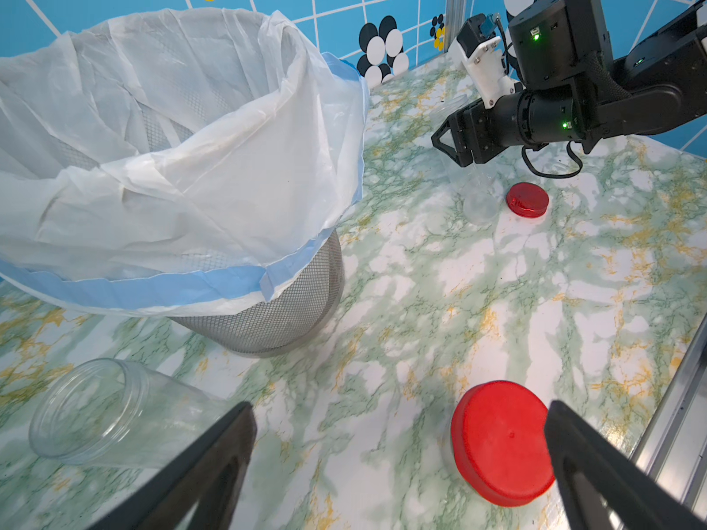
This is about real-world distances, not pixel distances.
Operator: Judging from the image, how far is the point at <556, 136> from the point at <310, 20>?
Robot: roughly 53.4 cm
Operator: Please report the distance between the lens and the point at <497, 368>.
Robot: roughly 33.0 cm
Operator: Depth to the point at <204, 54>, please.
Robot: roughly 30.4 cm
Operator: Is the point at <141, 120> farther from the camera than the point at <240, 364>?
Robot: nope
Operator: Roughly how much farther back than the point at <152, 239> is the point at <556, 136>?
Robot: roughly 9.4 cm
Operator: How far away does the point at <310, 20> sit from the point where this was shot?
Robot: roughly 57.5 cm
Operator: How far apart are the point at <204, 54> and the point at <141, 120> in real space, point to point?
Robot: roughly 8.8 cm
